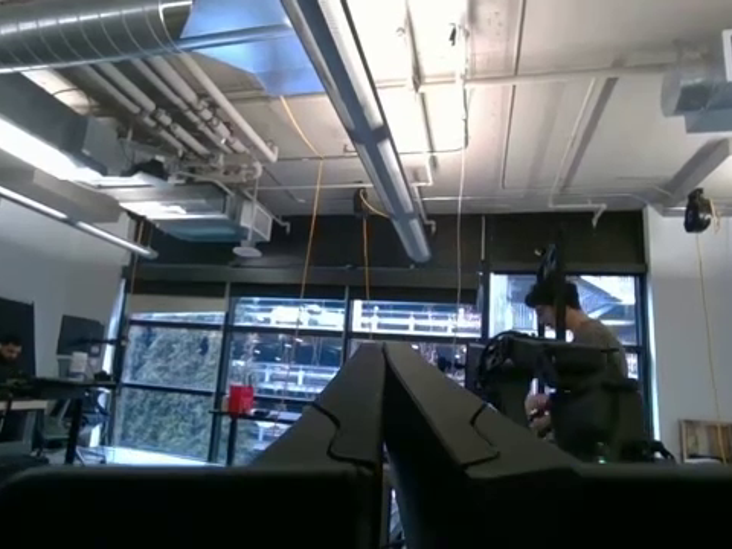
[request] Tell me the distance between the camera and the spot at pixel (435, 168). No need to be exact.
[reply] roughly 4.2 m
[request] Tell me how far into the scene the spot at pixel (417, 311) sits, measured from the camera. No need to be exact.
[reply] roughly 4.9 m
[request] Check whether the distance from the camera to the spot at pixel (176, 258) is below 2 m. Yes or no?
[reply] no
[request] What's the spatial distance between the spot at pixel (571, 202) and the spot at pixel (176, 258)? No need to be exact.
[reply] roughly 4.2 m
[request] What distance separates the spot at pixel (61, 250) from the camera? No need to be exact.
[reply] roughly 4.8 m
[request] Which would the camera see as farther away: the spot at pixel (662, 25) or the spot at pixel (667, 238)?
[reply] the spot at pixel (667, 238)
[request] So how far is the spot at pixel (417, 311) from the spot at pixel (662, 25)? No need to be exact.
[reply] roughly 2.9 m
